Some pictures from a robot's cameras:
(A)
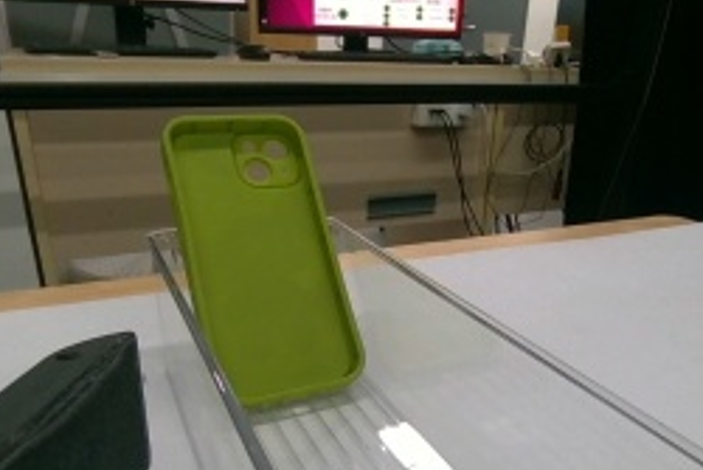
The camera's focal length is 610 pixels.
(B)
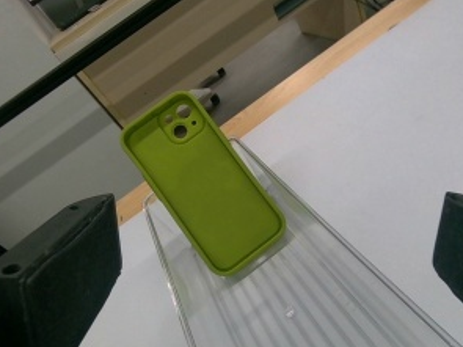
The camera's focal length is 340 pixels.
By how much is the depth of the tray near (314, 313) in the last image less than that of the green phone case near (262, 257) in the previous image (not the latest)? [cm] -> 7.5 centimeters
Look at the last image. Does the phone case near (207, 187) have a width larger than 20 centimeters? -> No
